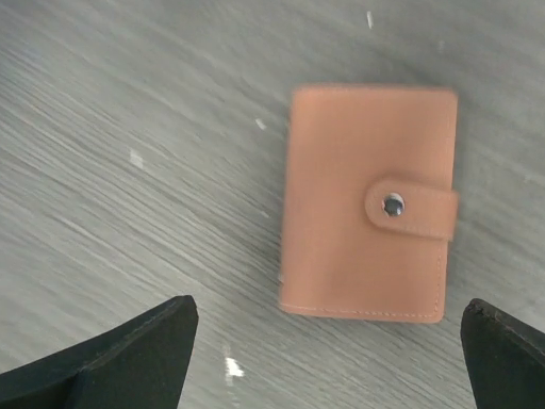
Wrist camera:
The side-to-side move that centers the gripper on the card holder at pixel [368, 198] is 2 centimeters right.
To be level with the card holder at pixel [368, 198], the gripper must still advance 7 centimeters.
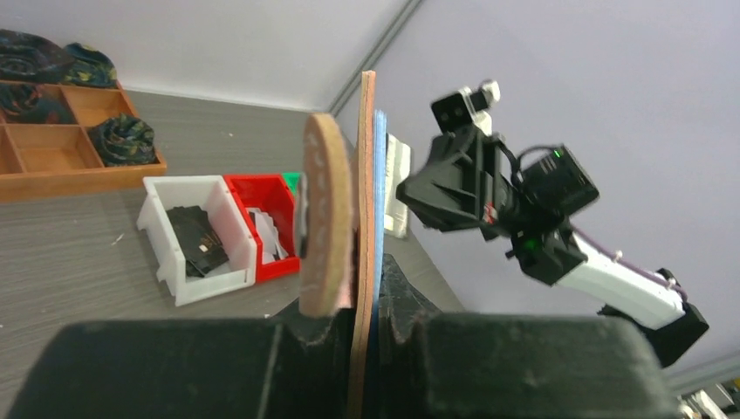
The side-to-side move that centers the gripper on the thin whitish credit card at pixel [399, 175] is 3 centimeters right.
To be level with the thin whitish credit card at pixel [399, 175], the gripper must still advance 15 centimeters.
